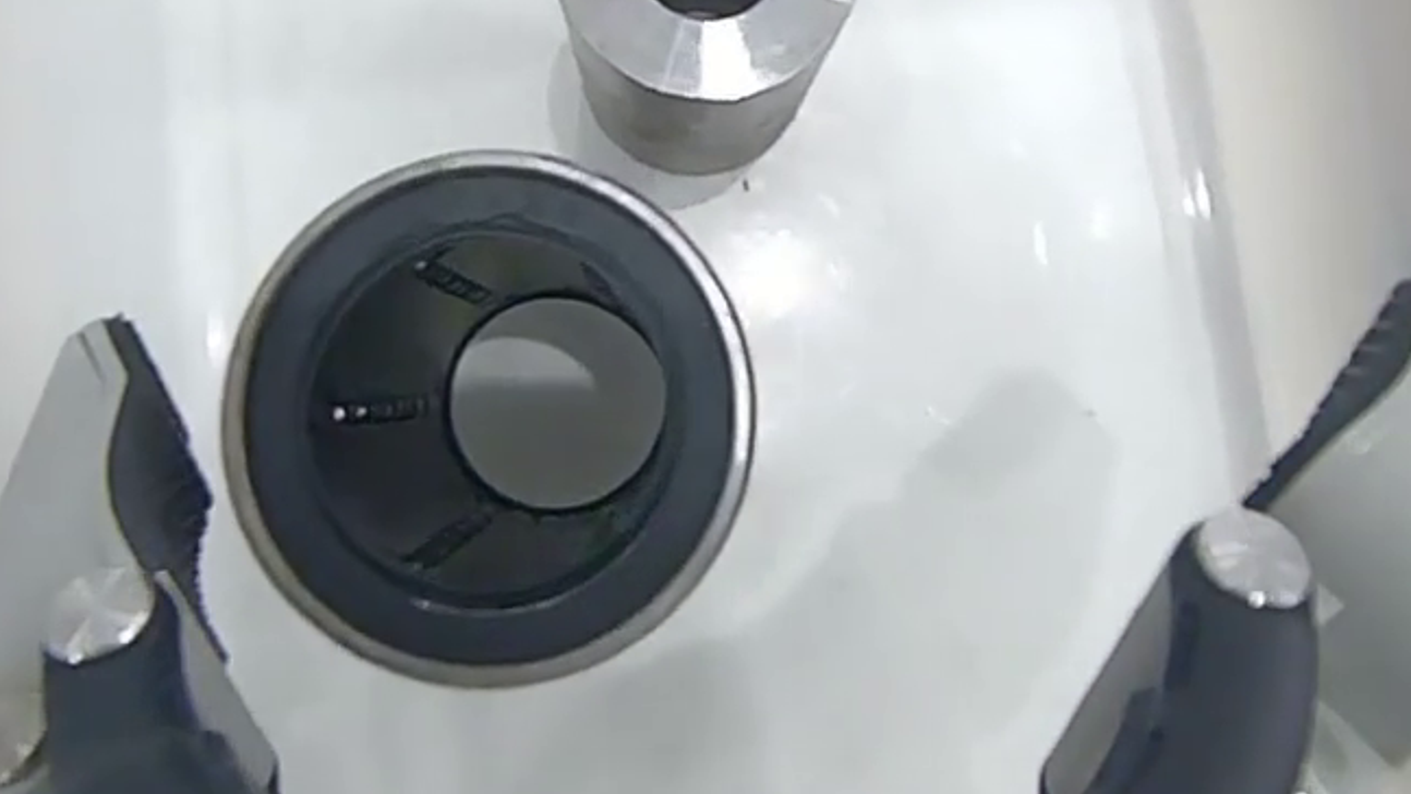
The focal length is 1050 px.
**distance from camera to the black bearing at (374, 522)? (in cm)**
10.5 cm

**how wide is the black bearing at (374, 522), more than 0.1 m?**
no

